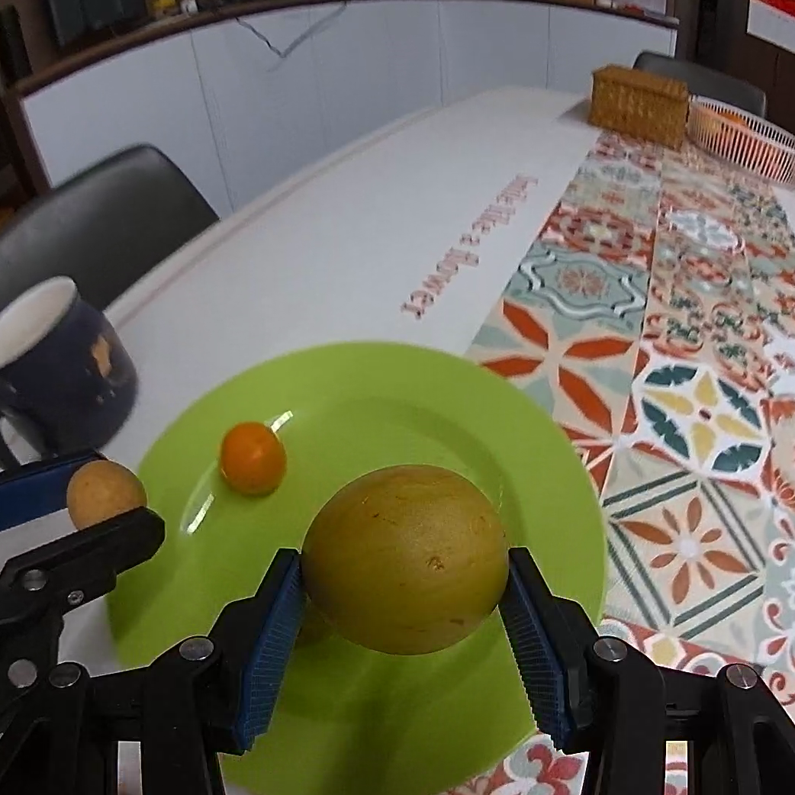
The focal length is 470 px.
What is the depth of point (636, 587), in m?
0.182
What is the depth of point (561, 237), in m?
0.356
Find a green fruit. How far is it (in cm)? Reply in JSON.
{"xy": [405, 566], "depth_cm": 10.0}
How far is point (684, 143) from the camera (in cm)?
57.7
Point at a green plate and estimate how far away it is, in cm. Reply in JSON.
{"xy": [367, 728], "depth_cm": 14.6}
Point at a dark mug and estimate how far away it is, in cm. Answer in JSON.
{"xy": [58, 366], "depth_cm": 19.9}
